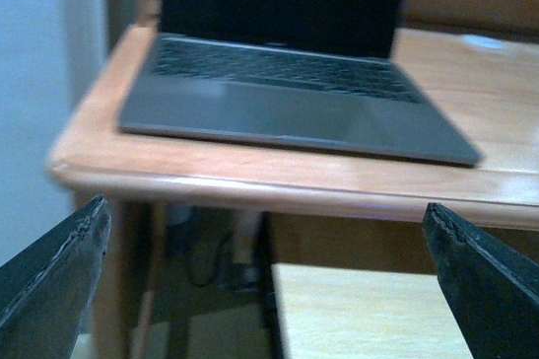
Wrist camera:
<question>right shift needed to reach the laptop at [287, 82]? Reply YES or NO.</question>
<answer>YES</answer>
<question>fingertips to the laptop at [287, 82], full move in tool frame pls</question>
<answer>right by 1.9 inches / down by 3.5 inches / forward by 11.8 inches</answer>
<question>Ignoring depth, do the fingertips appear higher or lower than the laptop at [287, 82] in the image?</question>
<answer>lower</answer>
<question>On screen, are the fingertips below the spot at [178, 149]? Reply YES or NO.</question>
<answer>YES</answer>
